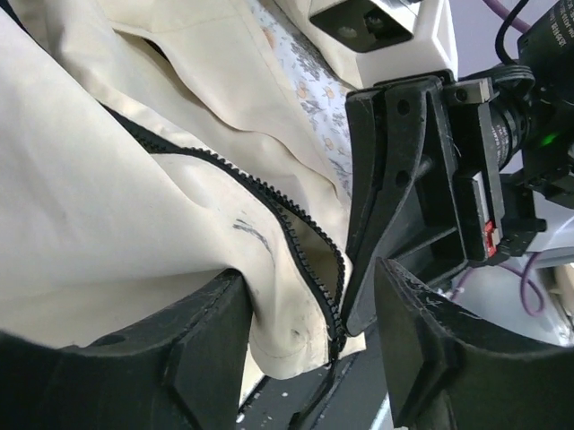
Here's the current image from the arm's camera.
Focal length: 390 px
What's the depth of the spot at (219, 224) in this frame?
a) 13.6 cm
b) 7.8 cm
a
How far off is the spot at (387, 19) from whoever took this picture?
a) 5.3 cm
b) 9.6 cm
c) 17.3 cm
c
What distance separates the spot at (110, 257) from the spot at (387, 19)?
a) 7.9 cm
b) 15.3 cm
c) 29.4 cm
b
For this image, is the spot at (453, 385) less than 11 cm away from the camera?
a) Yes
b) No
a
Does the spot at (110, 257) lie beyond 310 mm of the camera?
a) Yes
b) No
b
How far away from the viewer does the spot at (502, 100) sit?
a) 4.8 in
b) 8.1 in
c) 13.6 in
b
